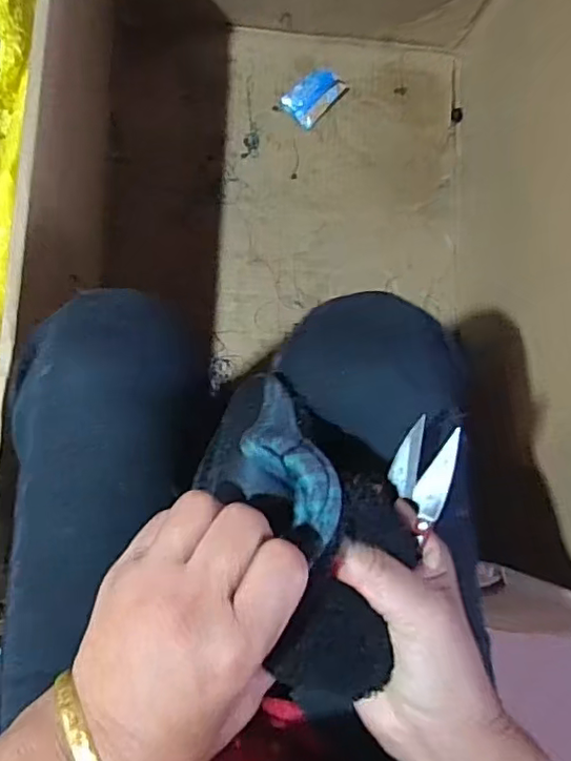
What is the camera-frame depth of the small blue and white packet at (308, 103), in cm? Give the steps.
Edge pixels: (335, 73), (292, 119)
Actual span across the line of sight ≈ 8.1 cm
Span in the image = √((335 - 292)² + (119 - 73)²) = 63 px
Focal length ≈ 610 px
Distance from the camera = focal length · actual span / span in the image = 610 · 8.1 / 63 = 78.4 cm
